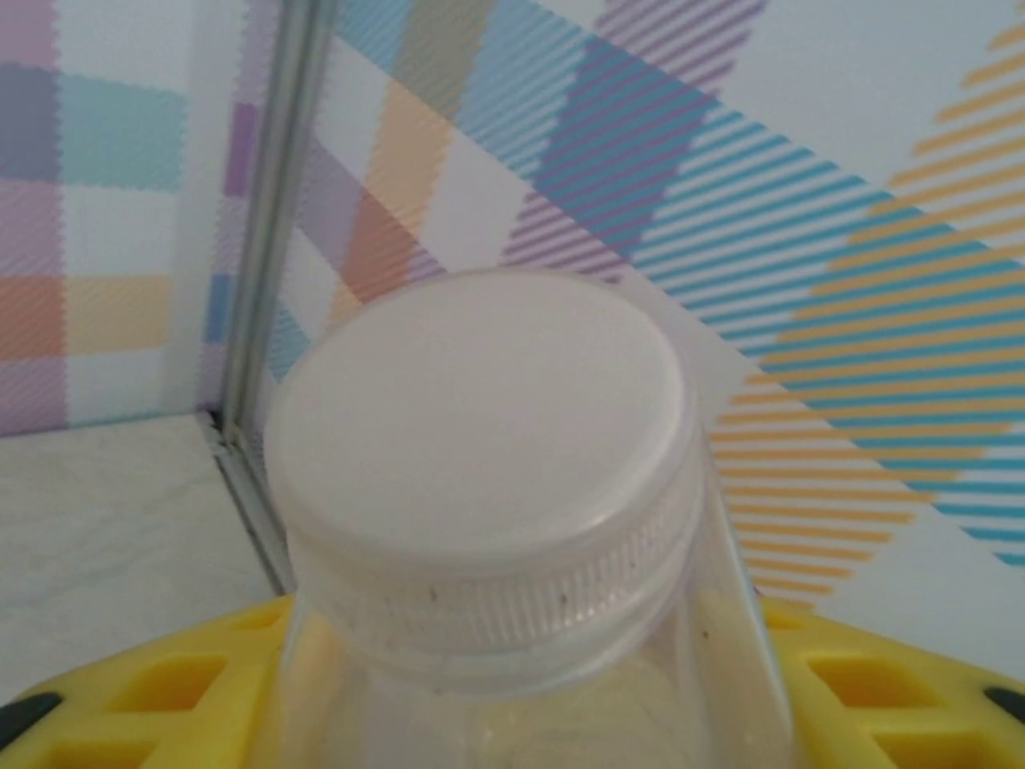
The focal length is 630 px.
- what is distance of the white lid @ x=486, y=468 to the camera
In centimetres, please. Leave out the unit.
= 6.5
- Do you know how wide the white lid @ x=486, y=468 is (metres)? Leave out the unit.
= 0.044
